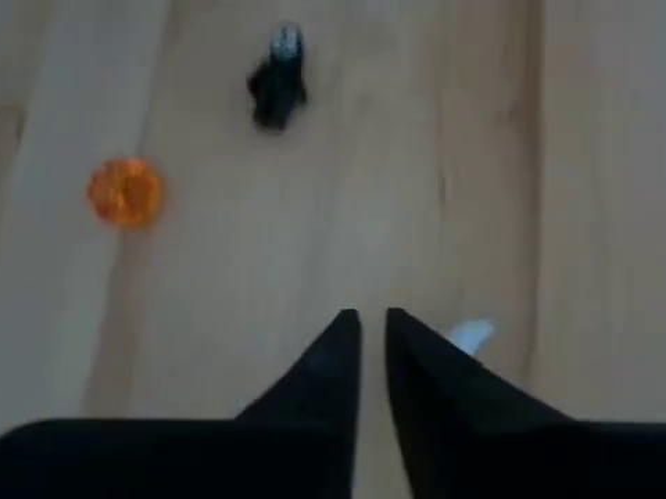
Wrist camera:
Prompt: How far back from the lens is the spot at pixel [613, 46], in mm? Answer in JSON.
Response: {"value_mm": 163}

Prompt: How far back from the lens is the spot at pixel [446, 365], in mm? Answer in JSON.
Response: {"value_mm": 77}

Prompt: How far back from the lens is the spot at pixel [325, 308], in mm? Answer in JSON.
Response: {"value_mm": 147}

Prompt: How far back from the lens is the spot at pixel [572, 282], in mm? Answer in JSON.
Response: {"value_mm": 146}

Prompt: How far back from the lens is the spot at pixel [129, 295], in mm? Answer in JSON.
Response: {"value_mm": 151}

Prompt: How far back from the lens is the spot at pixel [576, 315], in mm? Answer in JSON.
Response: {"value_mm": 144}

